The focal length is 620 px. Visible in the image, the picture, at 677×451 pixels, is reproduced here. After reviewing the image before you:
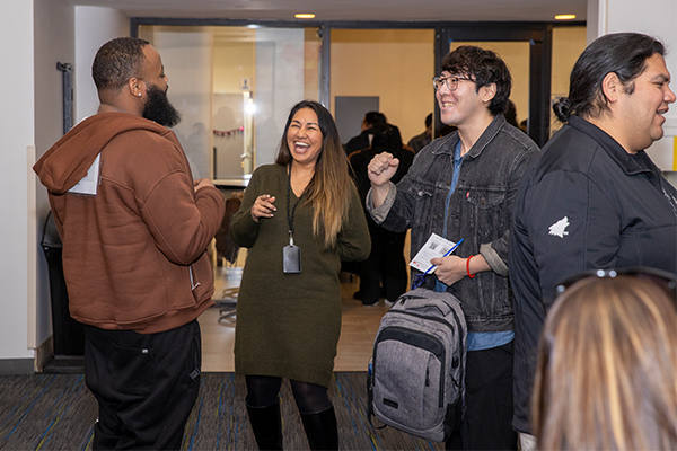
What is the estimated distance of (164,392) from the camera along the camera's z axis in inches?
76.1

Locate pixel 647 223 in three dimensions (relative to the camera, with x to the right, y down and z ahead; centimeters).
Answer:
(74, 0, 148)

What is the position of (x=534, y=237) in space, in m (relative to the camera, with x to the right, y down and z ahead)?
(0.48, 0.03, 1.53)

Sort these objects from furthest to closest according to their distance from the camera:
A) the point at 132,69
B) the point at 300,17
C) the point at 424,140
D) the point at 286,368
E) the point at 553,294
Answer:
the point at 424,140 > the point at 300,17 > the point at 286,368 > the point at 132,69 > the point at 553,294

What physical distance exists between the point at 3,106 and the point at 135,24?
2.07 meters

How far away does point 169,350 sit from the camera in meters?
1.96

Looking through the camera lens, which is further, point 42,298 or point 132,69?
point 42,298

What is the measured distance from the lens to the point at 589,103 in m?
1.62

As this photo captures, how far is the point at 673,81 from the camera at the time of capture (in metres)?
3.65

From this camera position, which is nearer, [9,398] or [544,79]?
[9,398]

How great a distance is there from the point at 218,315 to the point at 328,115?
3.89 meters

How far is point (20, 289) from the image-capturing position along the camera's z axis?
4258 mm

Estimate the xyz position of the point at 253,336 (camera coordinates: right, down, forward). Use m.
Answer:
(-0.35, 0.46, 2.55)

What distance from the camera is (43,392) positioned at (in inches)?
153

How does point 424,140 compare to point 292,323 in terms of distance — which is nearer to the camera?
point 292,323

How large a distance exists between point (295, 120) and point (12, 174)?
254 cm

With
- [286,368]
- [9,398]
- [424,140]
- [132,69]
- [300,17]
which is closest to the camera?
[132,69]

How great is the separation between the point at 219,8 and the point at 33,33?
1.73 metres

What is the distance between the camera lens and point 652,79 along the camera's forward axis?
5.13 feet

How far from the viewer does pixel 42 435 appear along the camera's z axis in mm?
3252

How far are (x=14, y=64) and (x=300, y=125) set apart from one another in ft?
8.59

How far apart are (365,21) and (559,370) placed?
567 centimetres

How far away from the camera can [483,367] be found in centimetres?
209
